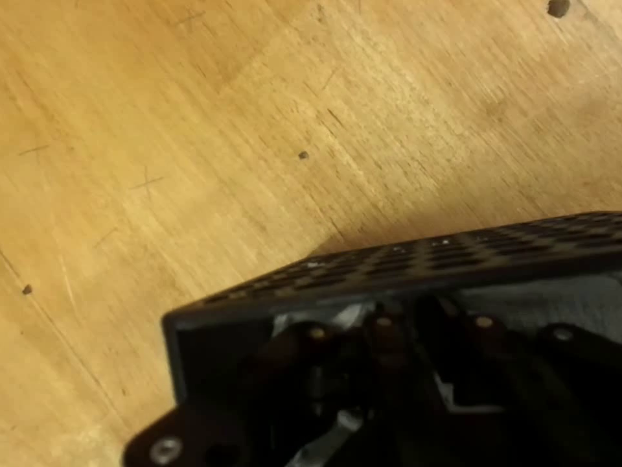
**Does the gap between the lens and the spot at <184, 153> exceed 0.14 meters? Answer yes or no.**
yes

**Tell me how far it is between the spot at <388, 148> and the spot at <128, 30>.**
0.149 meters

**The spot at <113, 410> and the spot at <148, 312>: distance?**
0.058 meters

**Work out how far the spot at <119, 404> is from the camera's viewpoint.**
0.260 meters

**Under 0.5 meters from the camera, the spot at <148, 312>? Answer yes or no.**
yes

**Distance of the spot at <113, 410> from the lens?**
0.261 meters

